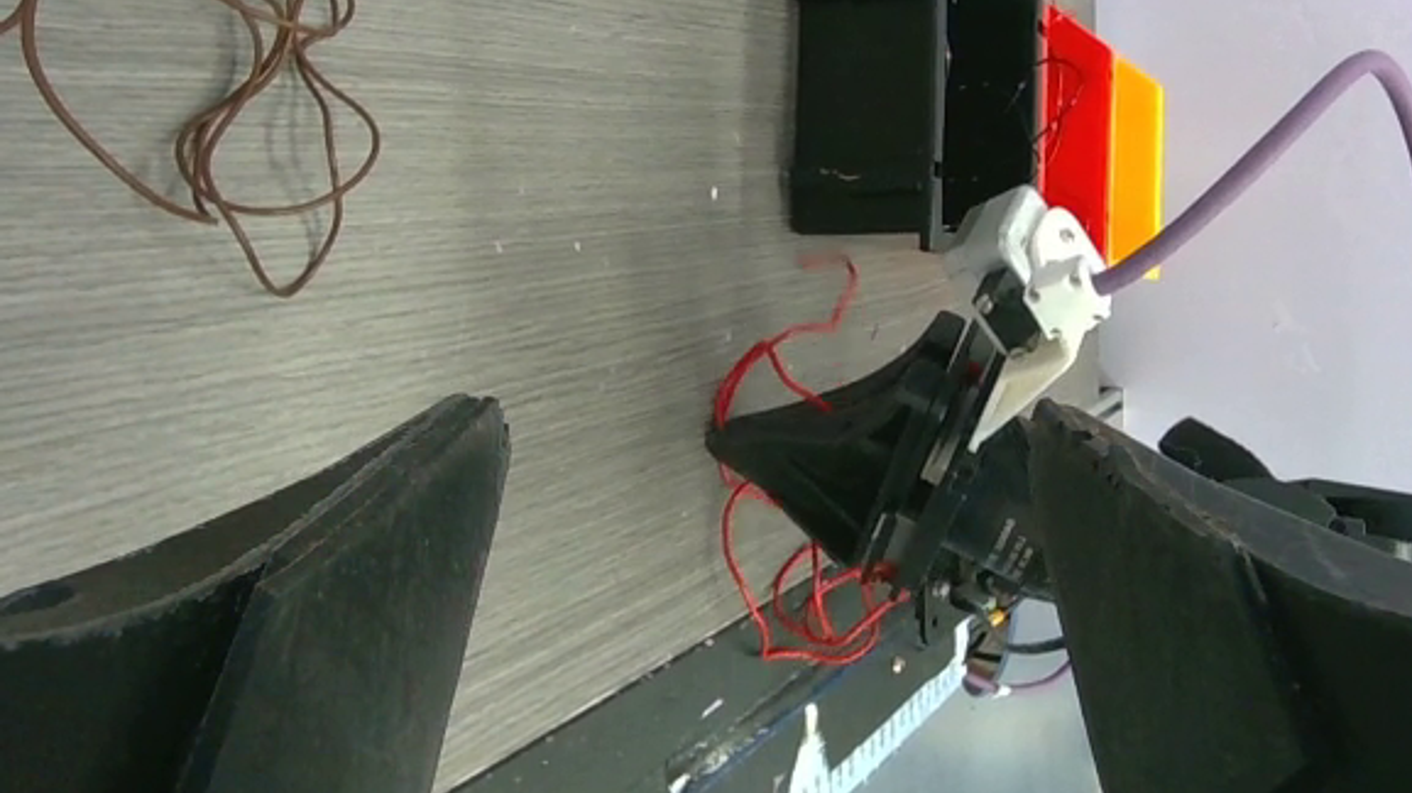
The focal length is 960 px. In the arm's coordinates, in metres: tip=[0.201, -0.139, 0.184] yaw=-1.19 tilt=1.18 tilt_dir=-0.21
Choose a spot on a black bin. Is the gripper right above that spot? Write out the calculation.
Black bin: at (921, 40)
Spot straight below the gripper: (234, 355)
Offset right in the image ≈ 0.246 m
Offset up in the image ≈ 0.122 m
Image right, in the arm's axes = (cos(yaw), sin(yaw)) = (cos(-1.19), sin(-1.19)) = (0.372, -0.928)
Image up, in the arm's axes = (-sin(yaw), cos(yaw)) = (0.928, 0.372)
Move = offset right * image right + offset up * image up = 0.246 * (0.372, -0.928) + 0.122 * (0.928, 0.372) = (0.205, -0.183) m
Goal = tip + move = (0.201, -0.139) + (0.205, -0.183) = (0.406, -0.322) m
Length of the move = sqrt(0.205^2 + (-0.183)^2) = 0.275 m
Lined up (within 0.02 m)? 0.275 >= 0.02, so no
